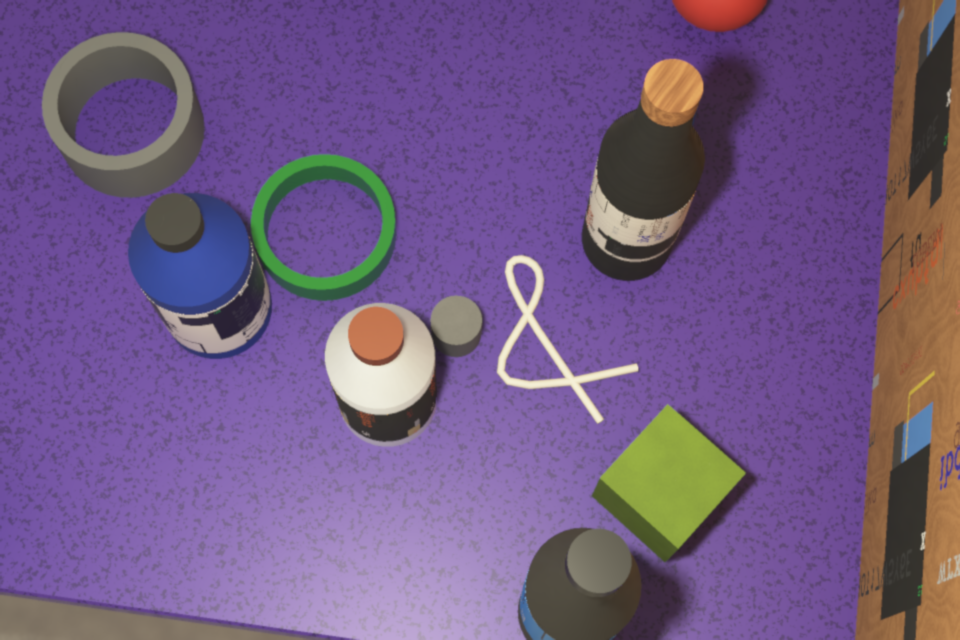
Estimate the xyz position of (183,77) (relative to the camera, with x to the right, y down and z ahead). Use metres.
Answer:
(-0.189, -0.155, 0.987)

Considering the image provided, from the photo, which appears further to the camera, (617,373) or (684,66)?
(617,373)

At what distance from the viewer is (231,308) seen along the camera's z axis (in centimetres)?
90.4

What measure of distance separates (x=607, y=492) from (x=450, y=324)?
0.144 metres

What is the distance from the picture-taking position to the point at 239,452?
3.172 ft

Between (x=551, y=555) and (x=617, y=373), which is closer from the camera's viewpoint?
(x=551, y=555)

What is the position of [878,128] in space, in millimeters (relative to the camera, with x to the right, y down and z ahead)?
(267, -128, 1034)

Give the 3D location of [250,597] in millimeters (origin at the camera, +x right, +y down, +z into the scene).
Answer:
(-140, 169, 941)

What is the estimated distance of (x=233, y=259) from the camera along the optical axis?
2.867 ft

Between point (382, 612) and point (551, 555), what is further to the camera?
point (382, 612)

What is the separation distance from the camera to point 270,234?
3.307 feet

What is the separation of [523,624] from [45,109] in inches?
17.29

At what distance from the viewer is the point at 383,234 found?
3.226ft

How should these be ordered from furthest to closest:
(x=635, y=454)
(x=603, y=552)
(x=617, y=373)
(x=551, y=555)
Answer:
1. (x=617, y=373)
2. (x=635, y=454)
3. (x=551, y=555)
4. (x=603, y=552)

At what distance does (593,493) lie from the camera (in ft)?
3.118

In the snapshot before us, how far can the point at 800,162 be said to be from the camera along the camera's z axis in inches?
40.42

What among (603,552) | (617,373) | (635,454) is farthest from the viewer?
(617,373)

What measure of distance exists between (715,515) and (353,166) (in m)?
0.319

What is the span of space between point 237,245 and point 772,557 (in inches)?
14.84

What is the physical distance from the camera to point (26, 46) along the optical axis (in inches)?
41.11

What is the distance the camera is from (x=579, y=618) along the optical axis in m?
0.778

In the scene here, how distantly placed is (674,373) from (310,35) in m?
0.336

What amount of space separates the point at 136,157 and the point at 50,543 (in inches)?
9.64
